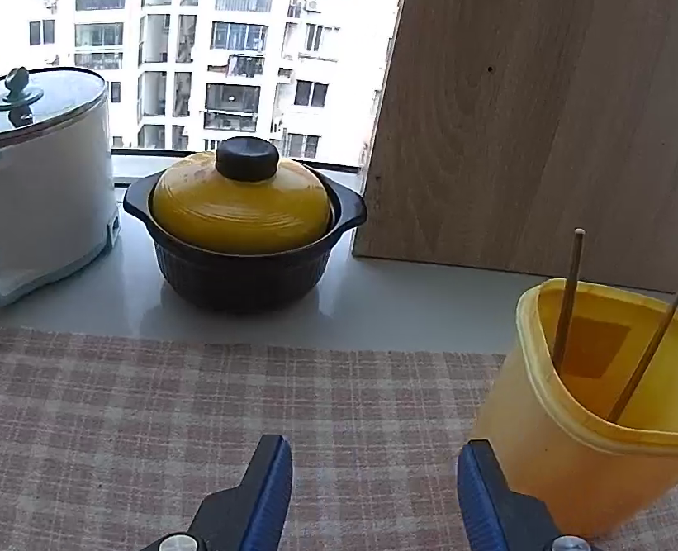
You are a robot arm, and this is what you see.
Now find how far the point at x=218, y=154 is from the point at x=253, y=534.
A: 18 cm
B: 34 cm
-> B
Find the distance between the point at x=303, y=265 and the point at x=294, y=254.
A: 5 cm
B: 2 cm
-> B
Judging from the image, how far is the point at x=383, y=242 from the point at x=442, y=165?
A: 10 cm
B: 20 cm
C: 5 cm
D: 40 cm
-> A
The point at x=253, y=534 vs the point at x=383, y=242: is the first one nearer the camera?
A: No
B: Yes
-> B
